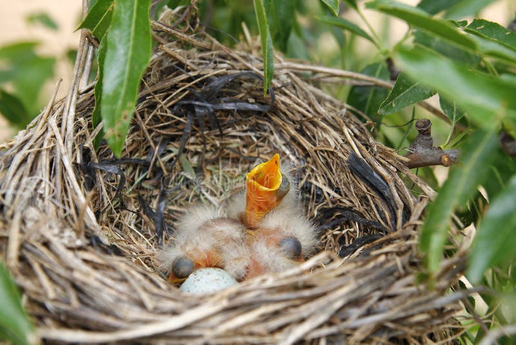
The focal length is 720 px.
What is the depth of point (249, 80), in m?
0.347
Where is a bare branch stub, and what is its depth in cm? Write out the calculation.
Location: (427, 149)
Edge pixels: (415, 126), (448, 166)
Size in pixels = sqrt((448 - 415)**2 + (166 - 126)**2) = 52 px
Actual size ~ 2.2 cm
Distance from the camera = focal length * actual size / size in pixels = 720 * 2.2 / 52 = 30.5 cm
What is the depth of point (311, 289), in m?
0.246
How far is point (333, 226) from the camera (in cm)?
32.9
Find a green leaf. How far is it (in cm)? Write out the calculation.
Location: (455, 194)
Edge pixels: (426, 263), (489, 131)
Size in pixels = sqrt((489 - 426)**2 + (263 - 131)**2) = 146 px
Actual size ~ 4.7 cm
Distance from the camera = focal length * actual size / size in pixels = 720 * 4.7 / 146 = 23.2 cm
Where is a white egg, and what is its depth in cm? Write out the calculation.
Location: (208, 281)
Edge pixels: (180, 285), (233, 278)
Size in pixels = sqrt((233 - 180)**2 + (285 - 278)**2) = 53 px
Actual size ~ 2.1 cm
Distance from the camera = focal length * actual size / size in pixels = 720 * 2.1 / 53 = 28.5 cm
